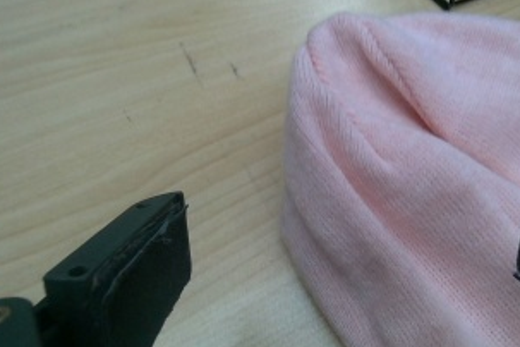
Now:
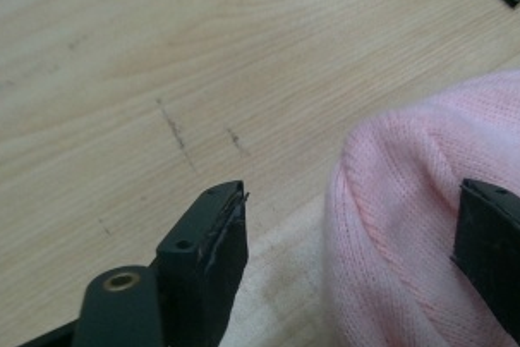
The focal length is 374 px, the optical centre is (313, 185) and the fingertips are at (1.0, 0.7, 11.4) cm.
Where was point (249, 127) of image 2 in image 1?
[246, 64]
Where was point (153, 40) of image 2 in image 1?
[183, 9]
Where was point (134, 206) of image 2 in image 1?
[152, 104]
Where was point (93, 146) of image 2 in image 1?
[127, 67]
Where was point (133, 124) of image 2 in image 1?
[159, 56]
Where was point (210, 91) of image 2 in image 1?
[220, 41]
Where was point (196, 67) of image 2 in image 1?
[212, 27]
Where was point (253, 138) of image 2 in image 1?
[248, 70]
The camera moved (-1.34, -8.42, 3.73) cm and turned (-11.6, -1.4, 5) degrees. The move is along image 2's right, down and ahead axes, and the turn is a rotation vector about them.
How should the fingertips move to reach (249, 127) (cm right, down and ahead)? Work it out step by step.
In image 1: (246, 64)
Lens distortion: small
Without the rotation = (246, 64) rotated by (11.6, 1.4, -5) degrees = (235, -19)
Parallax in y = -19 - 127 = -146 px
Pixels from centre = -19 - 185 = -204 px
Depth = (focal length * move down - pixels from centre * move ahead) / parallax = (374 * (-8.42) - (-204) * 3.73) / (-146) = (-3149.08 - (-760.92)) / (-146) = -2388.16 / (-146) = 16.4 cm
Right of the camera = (x - centre x) * depth / focal length = (249 - 313) * 16.4 / 374 = -2.8 cm
Down from the camera = (y - centre y) * depth / focal length = (127 - 185) * 16.4 / 374 = -2.5 cm
From the fingertips = (right, down, depth) - fingertips = (-2.8, -2.5, 16.4) - (1.0, 0.7, 11.4) = (-3.8, -3.2, 5.0) cm
Is that point where the fingertips would close? no
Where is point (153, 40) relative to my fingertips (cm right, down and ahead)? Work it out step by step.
In image 1: (183, 9)
Lens distortion: small
Without the rotation = (183, 9) rotated by (11.6, 1.4, -5) degrees = (158, -79)
Parallax in y = -79 - 40 = -119 px
Pixels from centre = -79 - 185 = -264 px
Depth = (focal length * move down - pixels from centre * move ahead) / parallax = (374 * (-8.42) - (-264) * 3.73) / (-119) = (-3149.08 - (-984.72)) / (-119) = -2164.36 / (-119) = 18.2 cm
Right of the camera = (x - centre x) * depth / focal length = (153 - 313) * 18.2 / 374 = -7.8 cm
Down from the camera = (y - centre y) * depth / focal length = (40 - 185) * 18.2 / 374 = -7.1 cm
From the fingertips = (right, down, depth) - fingertips = (-7.8, -7.1, 18.2) - (1.0, 0.7, 11.4) = (-8.8, -7.8, 6.8) cm
Is that point where the fingertips would close? no
